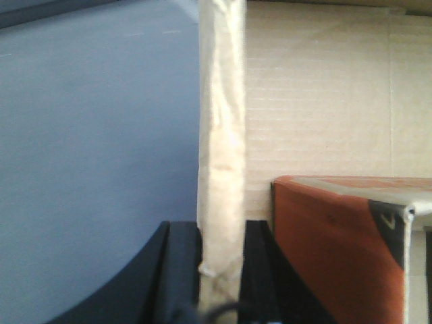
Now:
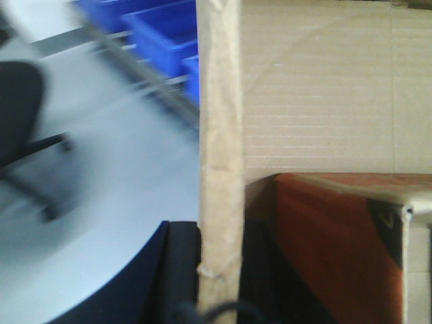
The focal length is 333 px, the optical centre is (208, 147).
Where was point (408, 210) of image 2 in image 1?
[410, 210]
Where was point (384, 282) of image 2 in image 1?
[385, 283]
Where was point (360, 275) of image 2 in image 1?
[362, 276]
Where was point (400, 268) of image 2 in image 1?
[402, 269]
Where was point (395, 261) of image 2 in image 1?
[397, 262]
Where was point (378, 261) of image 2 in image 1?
[379, 263]
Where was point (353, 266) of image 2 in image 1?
[354, 268]
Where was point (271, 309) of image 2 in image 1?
on the gripper
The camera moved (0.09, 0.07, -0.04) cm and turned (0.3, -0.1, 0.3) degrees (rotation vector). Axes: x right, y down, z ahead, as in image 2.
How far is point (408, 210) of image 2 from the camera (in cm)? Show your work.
Same point in image 1: (410, 210)
Lens distortion: small
Without the rotation = (410, 210) rotated by (-0.3, 0.1, -0.3) degrees = (411, 211)
Disparity in x = 411 − 408 = 3 px, too small to triangulate
Estimated depth ≈ 11.1 cm
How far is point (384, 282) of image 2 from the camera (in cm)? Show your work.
Same point in image 1: (385, 283)
Lens distortion: small
Without the rotation = (385, 283) rotated by (-0.3, 0.1, -0.3) degrees = (387, 284)
Disparity in x = 387 − 384 = 3 px, too small to triangulate
Estimated depth ≈ 12.1 cm
